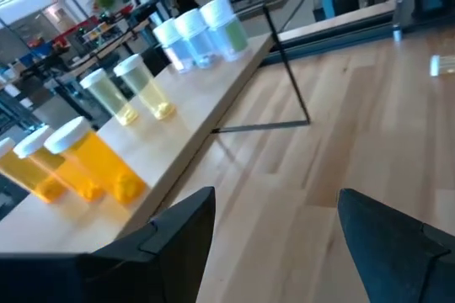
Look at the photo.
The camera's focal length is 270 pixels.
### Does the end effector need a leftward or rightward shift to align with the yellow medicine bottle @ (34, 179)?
Left!

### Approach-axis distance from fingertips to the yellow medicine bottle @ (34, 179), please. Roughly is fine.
Estimated 5 inches.

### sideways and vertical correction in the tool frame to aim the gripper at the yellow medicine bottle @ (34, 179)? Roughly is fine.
It's 8 inches left and 2 inches down.

